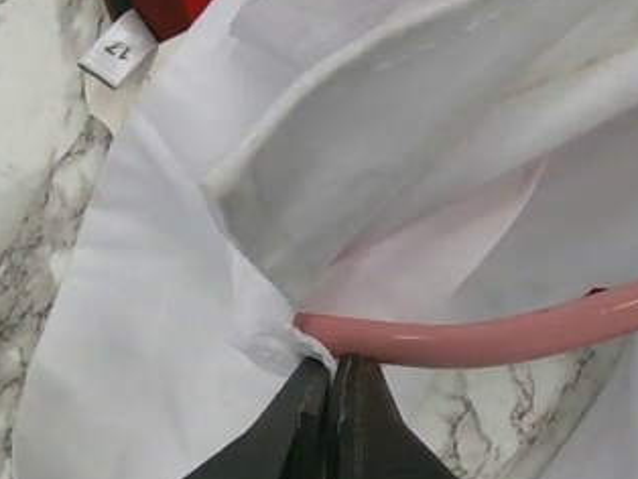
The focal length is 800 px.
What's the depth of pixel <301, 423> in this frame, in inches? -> Maybe 4.2 in.
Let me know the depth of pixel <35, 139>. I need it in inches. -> 14.0 in from the camera.
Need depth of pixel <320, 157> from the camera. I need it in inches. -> Its depth is about 5.4 in.
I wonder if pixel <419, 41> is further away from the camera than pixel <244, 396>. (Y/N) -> N
